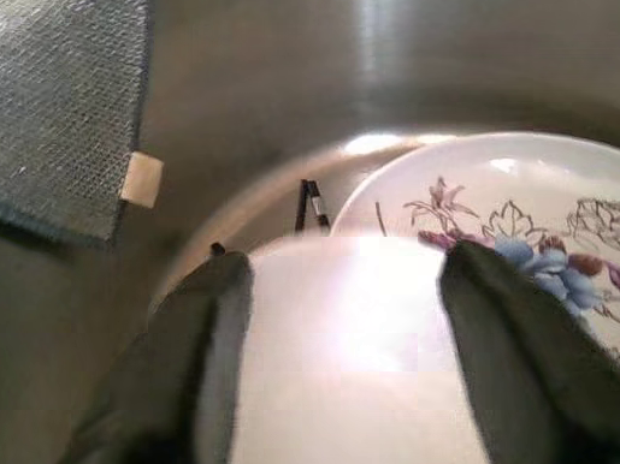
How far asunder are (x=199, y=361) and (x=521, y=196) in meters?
0.228

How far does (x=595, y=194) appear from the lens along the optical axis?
0.243 metres

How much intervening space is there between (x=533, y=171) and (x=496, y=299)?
201mm

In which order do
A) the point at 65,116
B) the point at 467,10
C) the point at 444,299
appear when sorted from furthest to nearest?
the point at 467,10 > the point at 65,116 > the point at 444,299

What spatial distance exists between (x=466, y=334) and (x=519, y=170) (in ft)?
0.632

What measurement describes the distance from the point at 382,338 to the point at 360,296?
0.019 metres

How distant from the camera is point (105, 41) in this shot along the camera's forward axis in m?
0.199

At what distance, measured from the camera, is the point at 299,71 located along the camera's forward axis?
10.29 inches

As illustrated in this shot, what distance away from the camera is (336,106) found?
0.275 m

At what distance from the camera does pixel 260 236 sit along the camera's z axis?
28.2cm

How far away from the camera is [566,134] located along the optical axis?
0.251 meters

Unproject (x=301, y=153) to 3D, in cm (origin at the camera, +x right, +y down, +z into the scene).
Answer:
(-0.5, -4.7, 28.9)

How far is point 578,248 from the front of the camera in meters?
0.238

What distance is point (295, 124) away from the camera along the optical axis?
277 mm

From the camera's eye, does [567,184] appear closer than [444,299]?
No

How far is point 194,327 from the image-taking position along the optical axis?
0.228 ft

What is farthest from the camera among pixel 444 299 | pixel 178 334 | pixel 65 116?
pixel 65 116

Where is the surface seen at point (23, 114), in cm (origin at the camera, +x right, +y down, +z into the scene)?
(-10.5, -4.3, 17.6)

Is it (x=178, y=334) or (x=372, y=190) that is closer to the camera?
(x=178, y=334)

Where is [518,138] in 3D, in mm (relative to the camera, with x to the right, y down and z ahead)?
(108, -48, 255)

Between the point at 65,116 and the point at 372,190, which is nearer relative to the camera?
the point at 65,116

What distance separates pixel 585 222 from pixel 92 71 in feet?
0.773

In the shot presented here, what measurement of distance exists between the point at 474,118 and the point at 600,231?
0.276 ft
